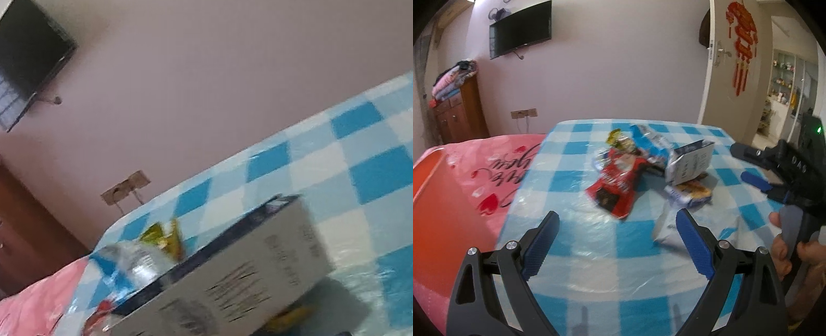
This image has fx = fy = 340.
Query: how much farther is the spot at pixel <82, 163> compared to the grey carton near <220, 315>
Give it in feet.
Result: ~5.4 feet
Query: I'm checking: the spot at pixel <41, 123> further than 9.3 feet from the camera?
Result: no
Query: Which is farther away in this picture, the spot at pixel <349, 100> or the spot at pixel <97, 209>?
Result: the spot at pixel <97, 209>
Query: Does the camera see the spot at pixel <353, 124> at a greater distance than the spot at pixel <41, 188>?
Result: no
